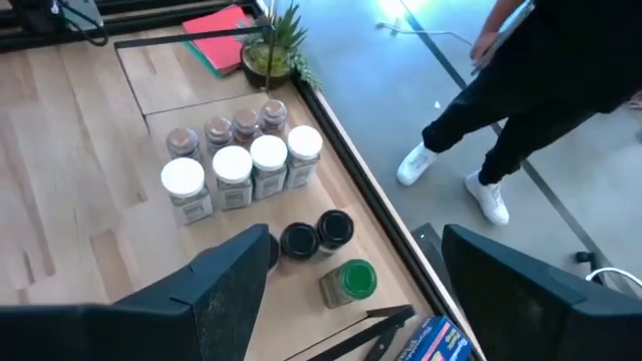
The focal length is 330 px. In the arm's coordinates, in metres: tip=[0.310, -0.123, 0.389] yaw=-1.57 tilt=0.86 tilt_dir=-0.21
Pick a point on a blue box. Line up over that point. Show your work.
Blue box: pixel (437, 342)
Going straight down, the gripper lands at: (269, 320)
Offset right in the image ≈ 0.231 m
Offset up in the image ≈ -0.026 m
Image right, in the arm's axes = (cos(yaw), sin(yaw)) = (cos(-1.57), sin(-1.57)) = (0.001, -1.000)
Image up, in the arm's axes = (-sin(yaw), cos(yaw)) = (1.000, 0.001)
Move = offset right · image right + offset up · image up = 0.231 · (0.001, -1.000) + (-0.026) · (1.000, 0.001) = (-0.026, -0.231) m
Goal = tip + move = (0.310, -0.123) + (-0.026, -0.231) = (0.284, -0.354) m
Distance to move = √((-0.026)² + (-0.231)²) = 0.232 m
Already lined up (within 0.02 m)? 0.232 ≥ 0.02, so no
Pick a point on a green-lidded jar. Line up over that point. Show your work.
Green-lidded jar: pixel (348, 284)
Going straight down, the gripper lands at: (269, 320)
Offset right in the image ≈ 0.074 m
Offset up in the image ≈ 0.030 m
Image right, in the arm's axes = (cos(yaw), sin(yaw)) = (cos(-1.57), sin(-1.57)) = (0.001, -1.000)
Image up, in the arm's axes = (-sin(yaw), cos(yaw)) = (1.000, 0.001)
Move = offset right · image right + offset up · image up = 0.074 · (0.001, -1.000) + 0.030 · (1.000, 0.001) = (0.030, -0.074) m
Goal = tip + move = (0.310, -0.123) + (0.030, -0.074) = (0.340, -0.197) m
Distance to move = √(0.030² + (-0.074)²) = 0.080 m
Already lined up (within 0.02 m)? 0.080 ≥ 0.02, so no
